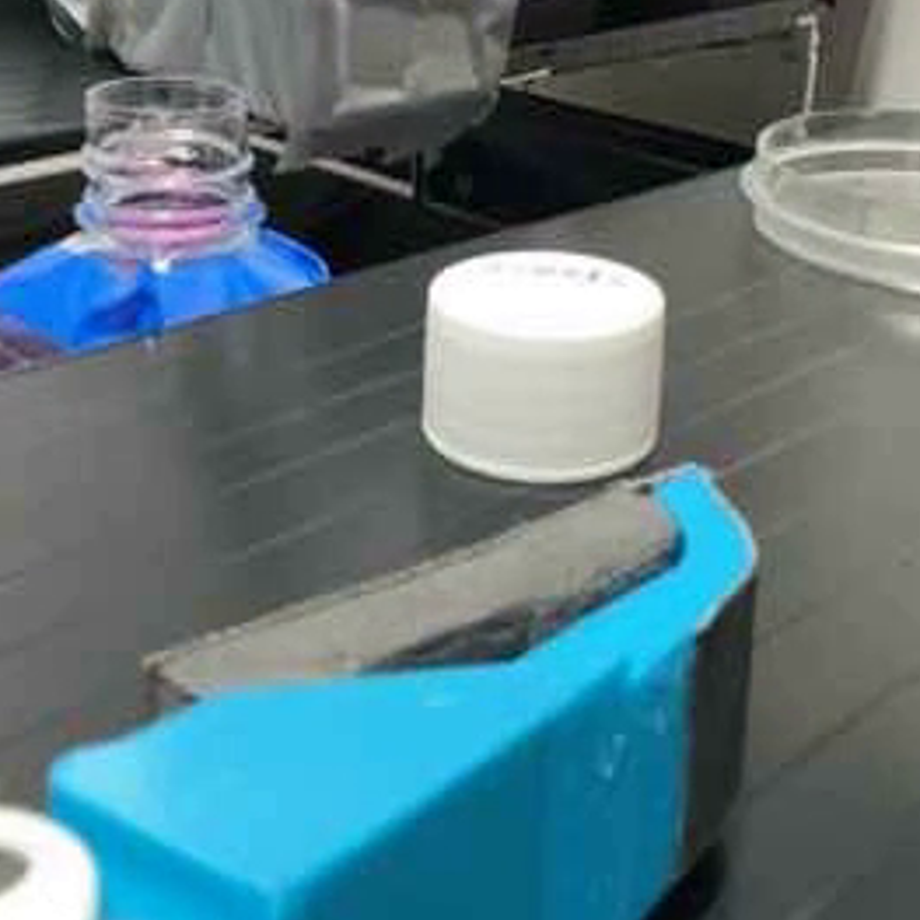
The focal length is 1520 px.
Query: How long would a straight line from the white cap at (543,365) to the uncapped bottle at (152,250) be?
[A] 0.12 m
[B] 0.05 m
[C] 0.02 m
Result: [A]
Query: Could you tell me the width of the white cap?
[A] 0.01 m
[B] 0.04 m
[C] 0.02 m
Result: [B]
